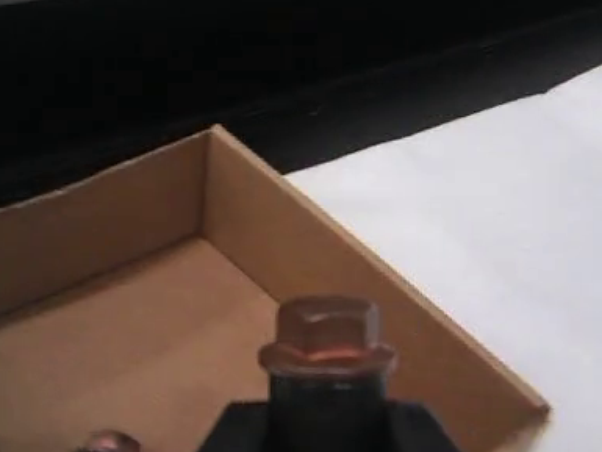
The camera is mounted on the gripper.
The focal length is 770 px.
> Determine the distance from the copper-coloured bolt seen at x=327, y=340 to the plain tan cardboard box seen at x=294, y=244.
~149 mm
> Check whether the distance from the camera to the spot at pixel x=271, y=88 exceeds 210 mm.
Yes
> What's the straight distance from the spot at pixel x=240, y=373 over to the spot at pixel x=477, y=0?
~333 mm
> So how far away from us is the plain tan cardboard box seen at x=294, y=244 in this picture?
~257 mm
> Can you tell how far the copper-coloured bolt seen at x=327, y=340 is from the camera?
~109 mm
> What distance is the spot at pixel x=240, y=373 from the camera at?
~254 mm
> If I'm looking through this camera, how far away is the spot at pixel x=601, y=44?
~495 mm
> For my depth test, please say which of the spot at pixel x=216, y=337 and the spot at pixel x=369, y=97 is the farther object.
The spot at pixel x=369, y=97
